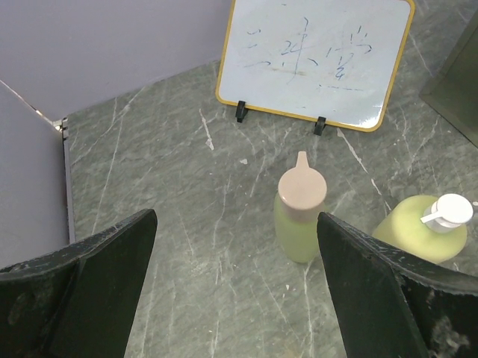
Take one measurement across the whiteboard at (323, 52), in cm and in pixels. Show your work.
Physical size ≈ 29.7 cm
Endpoints: (226, 34), (396, 67)
Size in the image = sqrt((396 - 226)^2 + (67 - 34)^2) = 173 px
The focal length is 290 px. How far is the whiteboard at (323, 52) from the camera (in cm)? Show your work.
Depth = focal length * physical size / size in the image = 290 * 29.7 / 173 = 49.8 cm
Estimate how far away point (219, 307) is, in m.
0.423
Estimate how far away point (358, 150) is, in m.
0.501
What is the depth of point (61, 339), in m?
0.072
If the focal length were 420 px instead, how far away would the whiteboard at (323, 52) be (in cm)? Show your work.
Depth = focal length * physical size / size in the image = 420 * 29.7 / 173 = 72.1 cm
